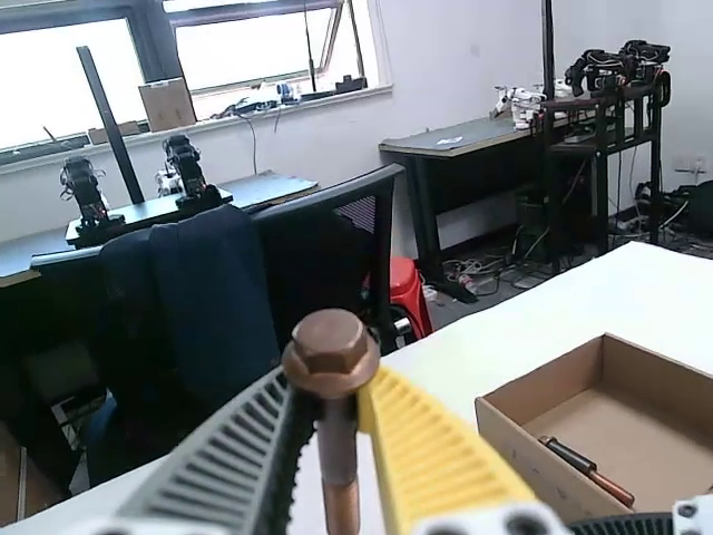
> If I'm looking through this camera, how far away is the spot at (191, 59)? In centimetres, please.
224.2 centimetres
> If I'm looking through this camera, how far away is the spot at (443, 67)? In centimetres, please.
264.6 centimetres
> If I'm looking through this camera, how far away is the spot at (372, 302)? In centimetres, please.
106.1 centimetres
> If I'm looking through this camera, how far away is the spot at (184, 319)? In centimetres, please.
72.8 centimetres
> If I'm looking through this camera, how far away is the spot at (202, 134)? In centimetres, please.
224.7 centimetres
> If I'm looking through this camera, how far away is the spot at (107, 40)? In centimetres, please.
205.5 centimetres
